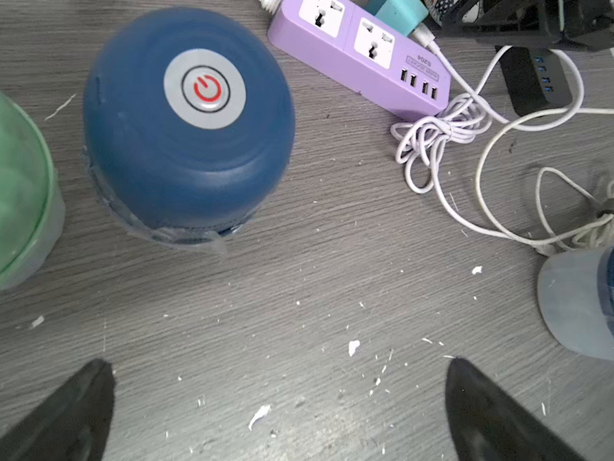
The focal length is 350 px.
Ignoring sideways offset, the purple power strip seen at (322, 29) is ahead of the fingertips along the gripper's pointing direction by 221 mm.
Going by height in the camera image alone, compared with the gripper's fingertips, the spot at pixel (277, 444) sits lower.
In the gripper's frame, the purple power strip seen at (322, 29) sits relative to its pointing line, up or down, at 68 mm up.
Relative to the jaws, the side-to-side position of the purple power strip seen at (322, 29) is 39 mm right.
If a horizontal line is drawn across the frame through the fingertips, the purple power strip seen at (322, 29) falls above it.
